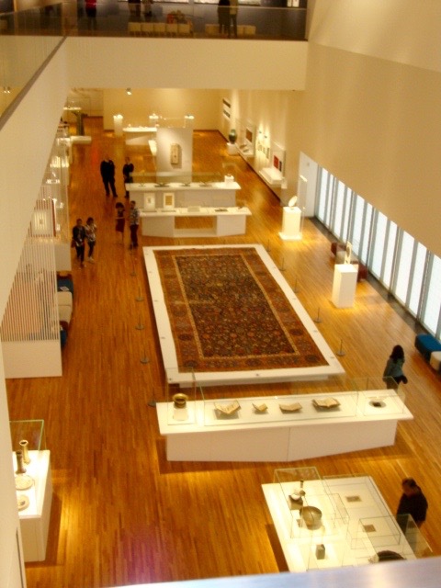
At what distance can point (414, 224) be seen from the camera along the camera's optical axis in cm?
1209

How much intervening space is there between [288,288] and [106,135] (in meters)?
22.6

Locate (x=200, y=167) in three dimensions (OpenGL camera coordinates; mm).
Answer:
(-862, 5514, -30094)

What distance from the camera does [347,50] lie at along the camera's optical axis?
54.0 feet

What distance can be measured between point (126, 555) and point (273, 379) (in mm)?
4963

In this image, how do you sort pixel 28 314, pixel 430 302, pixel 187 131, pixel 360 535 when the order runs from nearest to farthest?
pixel 360 535
pixel 28 314
pixel 430 302
pixel 187 131

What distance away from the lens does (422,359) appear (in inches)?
539

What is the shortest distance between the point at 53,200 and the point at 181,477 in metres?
7.54

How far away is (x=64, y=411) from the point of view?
1160cm

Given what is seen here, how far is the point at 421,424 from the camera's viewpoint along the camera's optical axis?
11.6 meters

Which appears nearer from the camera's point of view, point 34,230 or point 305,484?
point 305,484

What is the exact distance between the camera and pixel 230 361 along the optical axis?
1329 cm

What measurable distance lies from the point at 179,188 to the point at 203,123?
1810cm

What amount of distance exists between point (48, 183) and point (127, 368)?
4.52 meters

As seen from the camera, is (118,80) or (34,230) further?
(118,80)

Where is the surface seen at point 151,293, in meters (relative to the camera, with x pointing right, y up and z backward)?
(-1.64, 0.01, -16.25)

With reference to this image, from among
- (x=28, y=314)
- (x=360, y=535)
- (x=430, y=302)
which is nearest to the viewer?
(x=360, y=535)

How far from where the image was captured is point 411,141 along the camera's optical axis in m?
12.4

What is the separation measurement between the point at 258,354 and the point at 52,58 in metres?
7.25

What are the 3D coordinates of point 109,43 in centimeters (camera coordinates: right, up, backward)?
(-317, 717, -1975)

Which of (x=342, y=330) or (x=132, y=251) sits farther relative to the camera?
(x=132, y=251)

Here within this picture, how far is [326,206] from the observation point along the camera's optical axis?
871 inches

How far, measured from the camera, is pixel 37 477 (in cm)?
877
